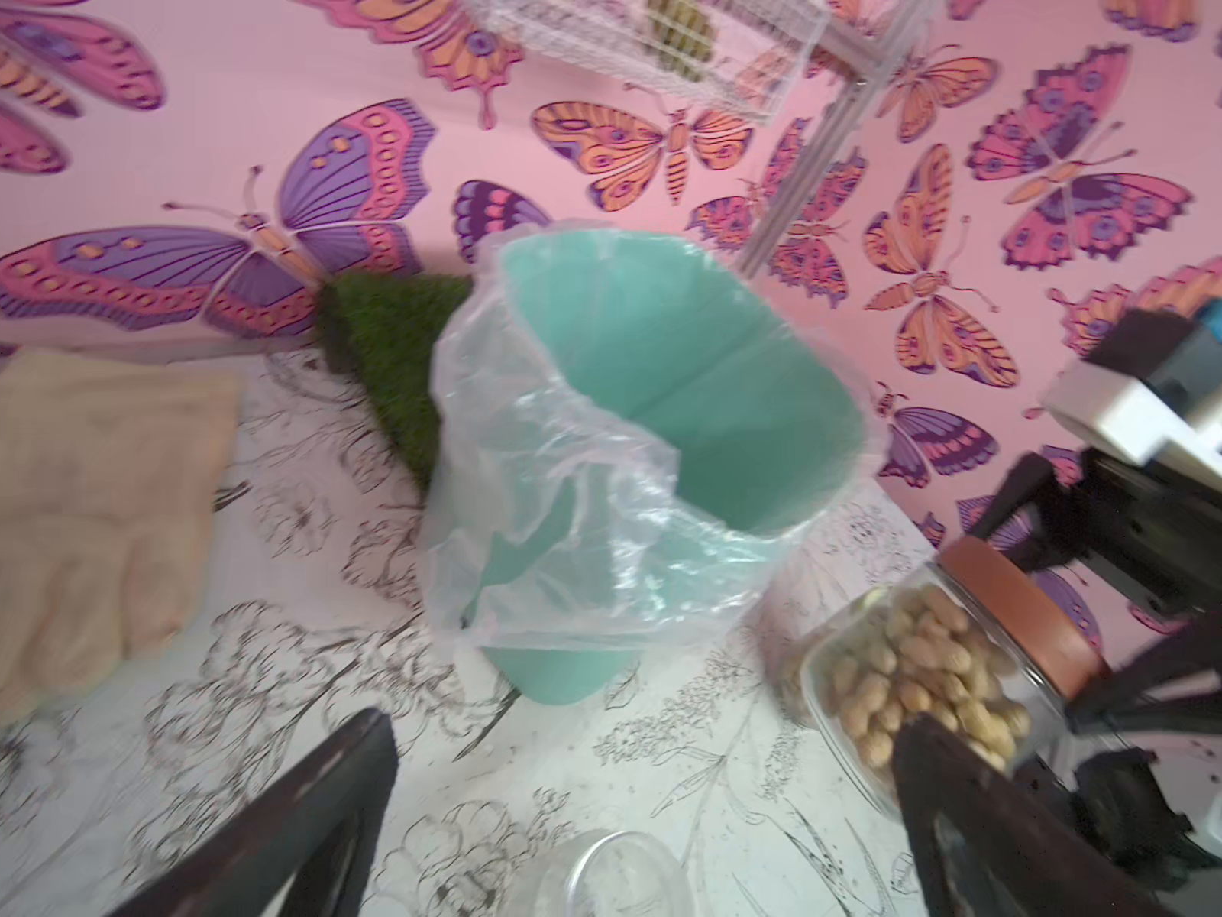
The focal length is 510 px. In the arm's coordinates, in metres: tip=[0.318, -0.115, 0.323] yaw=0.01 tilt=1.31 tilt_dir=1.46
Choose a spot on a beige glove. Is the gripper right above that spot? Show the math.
Beige glove: at (74, 509)
Going straight down, the gripper lands: below the image
Error right in the image ≈ -0.274 m
Error up in the image ≈ 0.180 m
Image right, in the arm's axes = (cos(yaw), sin(yaw)) = (cos(0.01), sin(0.01)) = (1.000, 0.010)
Image up, in the arm's axes = (-sin(yaw), cos(yaw)) = (-0.010, 1.000)
Move = error right × image right + error up × image up = -0.274 × (1.000, 0.010) + 0.180 × (-0.010, 1.000) = (-0.276, 0.177) m
Goal = tip + move = (0.318, -0.115) + (-0.276, 0.177) = (0.042, 0.062) m
Distance to move = √((-0.276)² + 0.177²) = 0.328 m
Lined up (within 0.02 m)? 0.328 ≥ 0.02, so no
